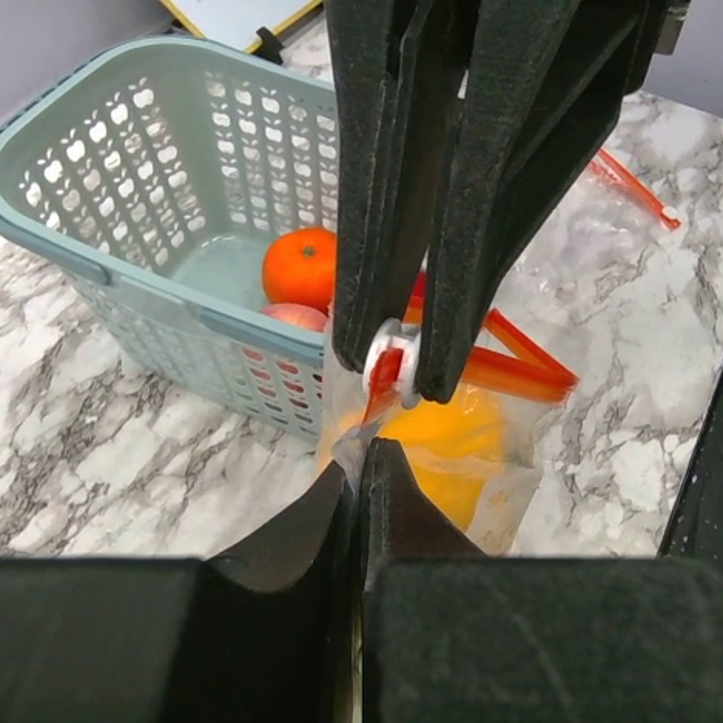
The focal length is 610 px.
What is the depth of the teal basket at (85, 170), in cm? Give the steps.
Physical size ≈ 21.7 cm
Opposite edges: (124, 349), (247, 56)
Apparent size = √((247 − 124)² + (349 − 56)²) = 318 px
Distance = focal length × physical size / apparent size = 610 × 21.7 / 318 = 41.6 cm
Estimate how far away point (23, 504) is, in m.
0.41
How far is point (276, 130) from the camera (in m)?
0.43
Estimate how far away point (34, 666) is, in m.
0.03
